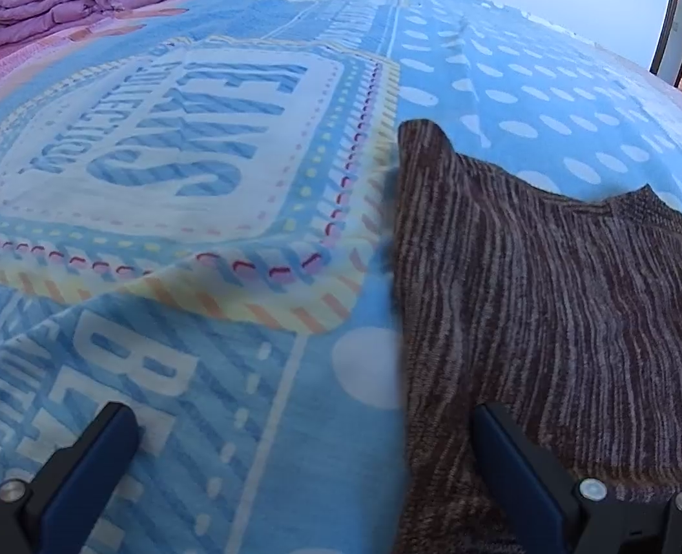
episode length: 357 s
Seen from the camera, which is farther off, the spot at pixel (227,336) or the spot at pixel (132,452)?

the spot at pixel (227,336)

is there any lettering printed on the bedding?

yes

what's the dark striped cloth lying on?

a blue patterned bedsheet

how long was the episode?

357 s

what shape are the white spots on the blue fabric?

round dots

